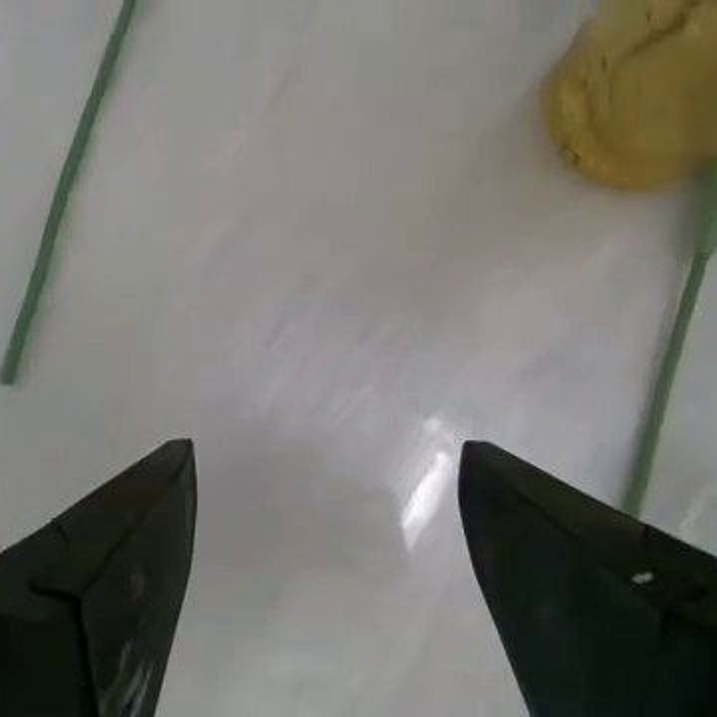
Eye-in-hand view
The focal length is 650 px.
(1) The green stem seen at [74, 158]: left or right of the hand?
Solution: left
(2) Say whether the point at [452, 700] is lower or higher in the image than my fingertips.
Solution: lower
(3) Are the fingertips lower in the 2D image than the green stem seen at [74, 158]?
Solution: yes
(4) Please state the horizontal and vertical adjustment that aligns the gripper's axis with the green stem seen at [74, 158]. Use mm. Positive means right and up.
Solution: -79, +43
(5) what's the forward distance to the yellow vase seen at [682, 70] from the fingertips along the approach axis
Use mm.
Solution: 104
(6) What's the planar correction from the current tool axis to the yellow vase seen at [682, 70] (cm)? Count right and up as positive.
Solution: +10.7, +6.9
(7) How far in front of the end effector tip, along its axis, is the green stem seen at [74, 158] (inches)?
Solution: 5.5
